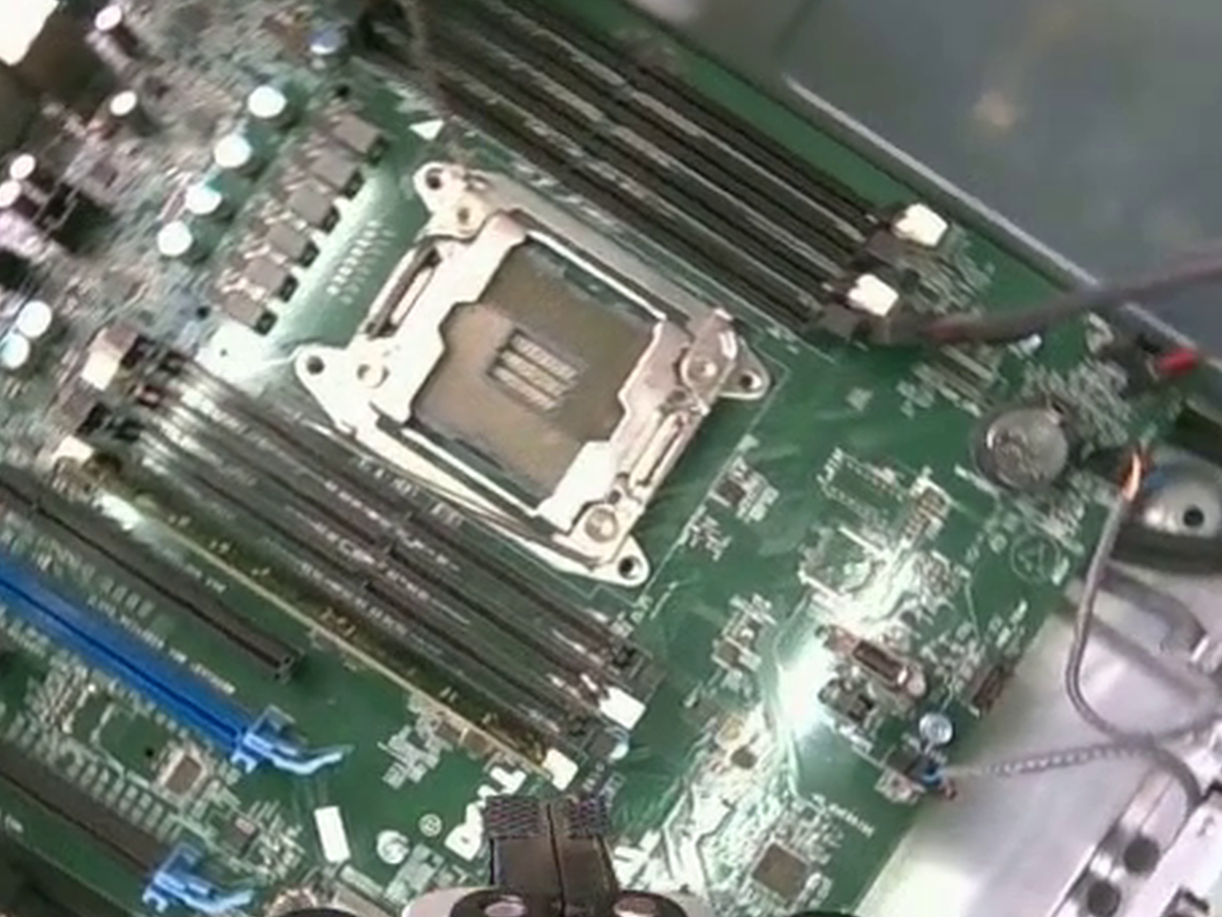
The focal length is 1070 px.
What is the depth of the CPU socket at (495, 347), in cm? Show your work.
Physical span ≈ 8.4 cm
Edge pixels: (391, 281), (675, 462)
Span in pixels = √((675 − 391)² + (462 − 281)²) = 337 px
Distance = focal length × physical span / span in pixels = 1070 × 8.4 / 337 = 26.7 cm
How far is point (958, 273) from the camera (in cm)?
26.8
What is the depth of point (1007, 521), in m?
0.268
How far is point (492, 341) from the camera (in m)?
0.267
